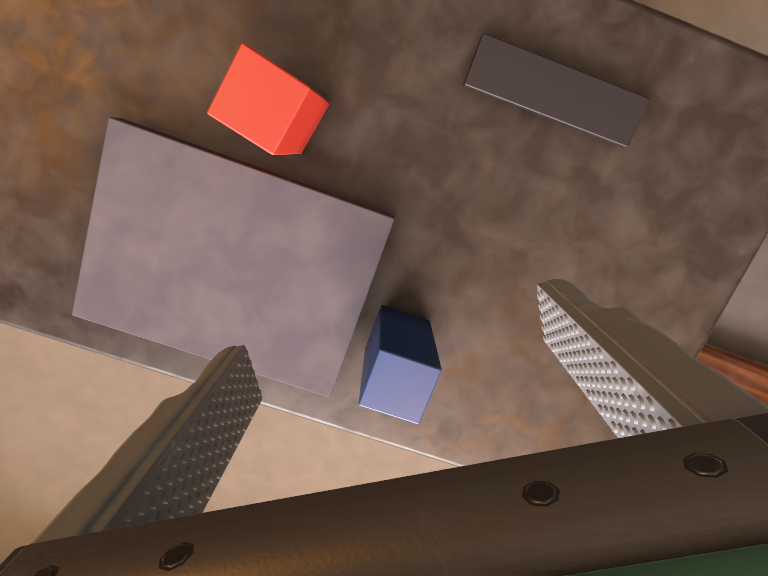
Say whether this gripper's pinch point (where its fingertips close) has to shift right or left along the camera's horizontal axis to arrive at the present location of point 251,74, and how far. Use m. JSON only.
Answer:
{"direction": "left", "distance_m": 0.104}

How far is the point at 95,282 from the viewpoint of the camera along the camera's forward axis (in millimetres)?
526

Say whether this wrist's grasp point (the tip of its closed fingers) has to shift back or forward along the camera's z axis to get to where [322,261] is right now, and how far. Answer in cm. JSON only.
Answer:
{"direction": "forward", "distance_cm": 33.3}

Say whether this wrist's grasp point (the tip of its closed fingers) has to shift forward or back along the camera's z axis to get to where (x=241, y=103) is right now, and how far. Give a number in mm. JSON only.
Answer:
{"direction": "forward", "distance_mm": 192}

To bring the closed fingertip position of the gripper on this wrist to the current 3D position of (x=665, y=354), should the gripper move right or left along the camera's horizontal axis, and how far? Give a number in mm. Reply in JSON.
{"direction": "right", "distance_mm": 59}

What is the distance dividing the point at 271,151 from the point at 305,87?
2.18 inches

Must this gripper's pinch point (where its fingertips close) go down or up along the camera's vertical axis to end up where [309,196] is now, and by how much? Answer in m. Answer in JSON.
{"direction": "up", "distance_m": 0.115}

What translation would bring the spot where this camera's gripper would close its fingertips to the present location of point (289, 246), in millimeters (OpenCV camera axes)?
(-103, -65, 329)

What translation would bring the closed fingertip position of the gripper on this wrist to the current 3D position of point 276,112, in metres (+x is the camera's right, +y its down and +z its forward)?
(-0.087, -0.157, 0.194)

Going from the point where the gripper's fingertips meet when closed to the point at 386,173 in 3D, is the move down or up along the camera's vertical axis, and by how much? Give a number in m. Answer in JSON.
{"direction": "up", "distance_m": 0.142}

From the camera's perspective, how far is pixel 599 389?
129 mm

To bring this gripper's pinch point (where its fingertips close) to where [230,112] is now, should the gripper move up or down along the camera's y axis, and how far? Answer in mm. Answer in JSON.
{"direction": "up", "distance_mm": 157}

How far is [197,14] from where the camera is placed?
0.477 meters

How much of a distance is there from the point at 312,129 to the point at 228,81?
12.5 cm

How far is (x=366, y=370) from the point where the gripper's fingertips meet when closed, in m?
0.297

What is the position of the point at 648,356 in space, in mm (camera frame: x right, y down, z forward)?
(59, 15, 110)

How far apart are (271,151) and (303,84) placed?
2.22 inches

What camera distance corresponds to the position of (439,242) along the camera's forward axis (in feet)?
1.760

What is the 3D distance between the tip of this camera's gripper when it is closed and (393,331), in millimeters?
301

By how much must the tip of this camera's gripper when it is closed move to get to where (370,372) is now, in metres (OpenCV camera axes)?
(-0.016, 0.055, 0.255)
